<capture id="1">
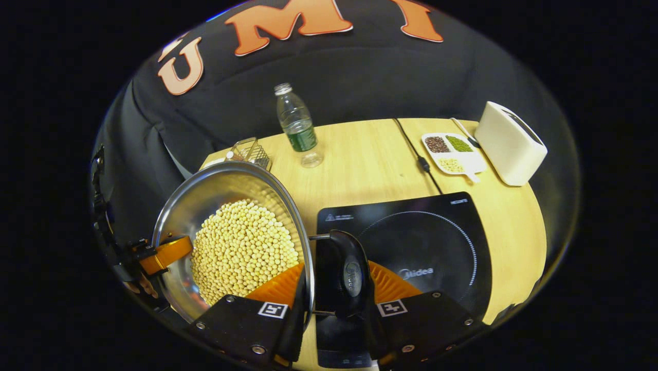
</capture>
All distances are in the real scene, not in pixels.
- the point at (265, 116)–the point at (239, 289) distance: 67.4 cm.
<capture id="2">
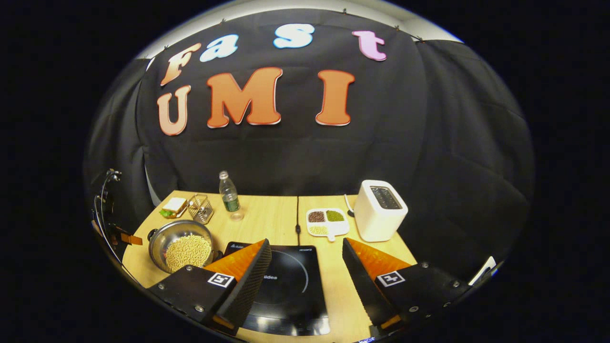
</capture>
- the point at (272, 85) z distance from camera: 55.8 cm.
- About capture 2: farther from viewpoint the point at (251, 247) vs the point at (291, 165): The point at (291, 165).
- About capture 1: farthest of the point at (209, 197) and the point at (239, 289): The point at (209, 197).
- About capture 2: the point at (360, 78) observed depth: 53.5 cm.
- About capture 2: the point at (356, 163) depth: 81.6 cm.
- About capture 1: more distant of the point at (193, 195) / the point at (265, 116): The point at (265, 116).
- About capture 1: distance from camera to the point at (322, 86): 46.7 cm.
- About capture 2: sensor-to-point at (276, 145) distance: 73.9 cm.
